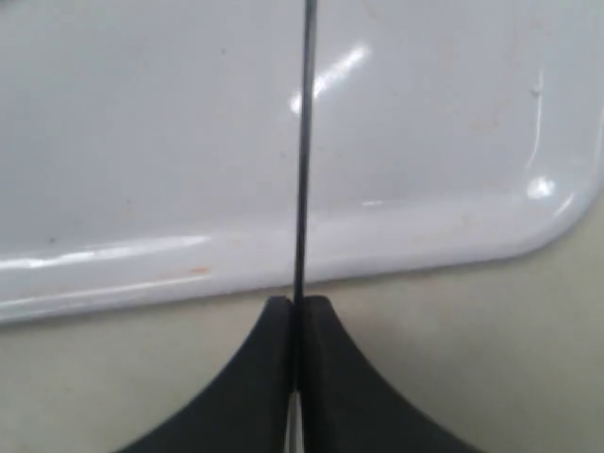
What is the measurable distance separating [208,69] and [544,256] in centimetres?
12.5

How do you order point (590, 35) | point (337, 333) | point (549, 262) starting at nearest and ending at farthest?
point (337, 333), point (590, 35), point (549, 262)

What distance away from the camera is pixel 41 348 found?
0.15 m

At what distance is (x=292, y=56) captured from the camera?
5.08 inches

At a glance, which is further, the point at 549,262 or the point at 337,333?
the point at 549,262

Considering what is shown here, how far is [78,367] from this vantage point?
0.16m

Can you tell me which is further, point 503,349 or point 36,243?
point 503,349

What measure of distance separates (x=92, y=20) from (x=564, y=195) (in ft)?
0.48

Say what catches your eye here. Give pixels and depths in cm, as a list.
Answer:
- metal skewer (304, 141): 13.7 cm

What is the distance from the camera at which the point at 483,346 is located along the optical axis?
0.17 metres

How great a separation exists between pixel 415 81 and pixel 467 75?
0.60 inches

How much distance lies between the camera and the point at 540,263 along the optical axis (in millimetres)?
161

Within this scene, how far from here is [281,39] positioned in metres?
0.13

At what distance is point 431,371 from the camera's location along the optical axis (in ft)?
0.56

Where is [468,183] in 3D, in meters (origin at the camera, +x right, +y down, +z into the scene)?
(0.053, -0.007, 0.147)

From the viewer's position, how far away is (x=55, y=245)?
14.0 cm

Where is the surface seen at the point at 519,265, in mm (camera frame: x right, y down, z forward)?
(75, 20, 160)

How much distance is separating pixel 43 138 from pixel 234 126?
0.05m
